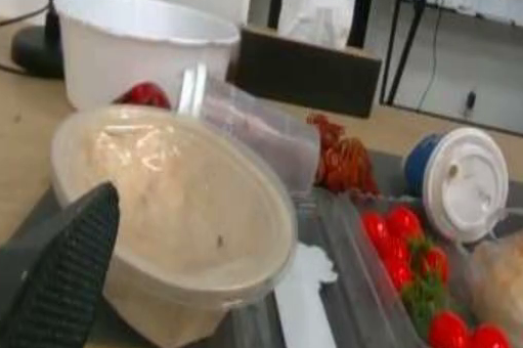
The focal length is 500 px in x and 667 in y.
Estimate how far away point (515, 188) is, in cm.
63.6
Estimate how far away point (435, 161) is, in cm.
46.8
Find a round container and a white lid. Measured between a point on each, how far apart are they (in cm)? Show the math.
Round container: at (124, 41), depth ≈ 49.2 cm
White lid: at (465, 181), depth ≈ 46.7 cm
Offset across the image ≈ 34.4 cm
Depth offset = 49.2 - 46.7 = 2.5 cm
Straight-line distance = √(offset across the image² + depth offset²) = √(34.4² + 2.5²) = 34.5 cm
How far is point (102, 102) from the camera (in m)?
0.523
